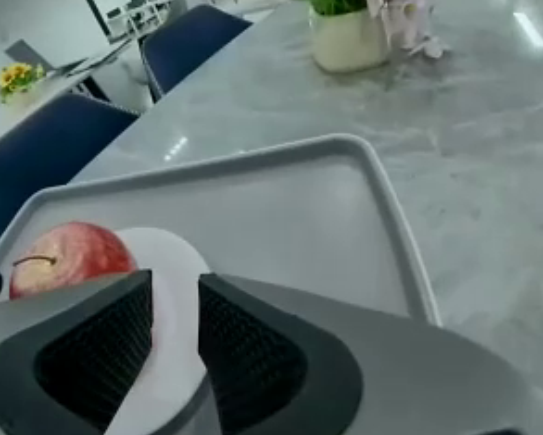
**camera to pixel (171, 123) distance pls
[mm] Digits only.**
372

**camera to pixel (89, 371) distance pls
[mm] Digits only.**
69

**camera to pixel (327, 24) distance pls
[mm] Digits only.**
305

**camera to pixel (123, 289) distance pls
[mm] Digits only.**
89

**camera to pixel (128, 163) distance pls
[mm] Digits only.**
327

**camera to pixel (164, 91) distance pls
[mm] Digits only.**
506

